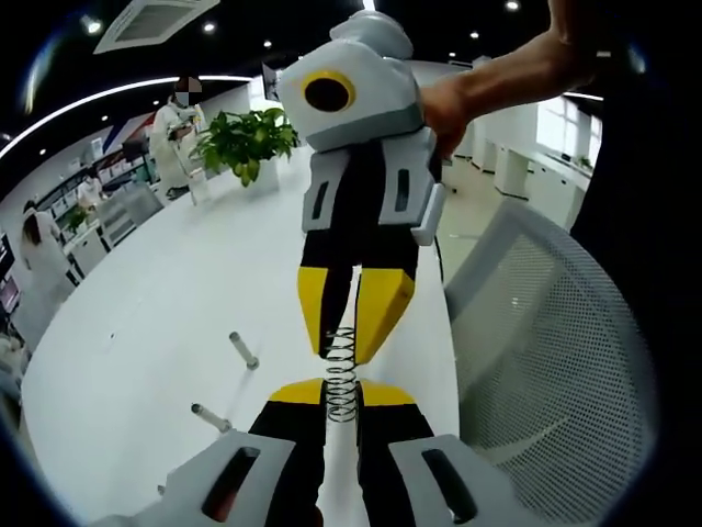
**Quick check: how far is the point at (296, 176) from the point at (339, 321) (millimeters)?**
910 mm

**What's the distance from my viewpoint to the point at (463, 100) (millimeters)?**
134 mm

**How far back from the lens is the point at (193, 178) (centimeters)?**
70.8 cm

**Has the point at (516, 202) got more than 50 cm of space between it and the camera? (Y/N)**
N

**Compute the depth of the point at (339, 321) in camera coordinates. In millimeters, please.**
123 mm

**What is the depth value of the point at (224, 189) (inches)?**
35.6 in

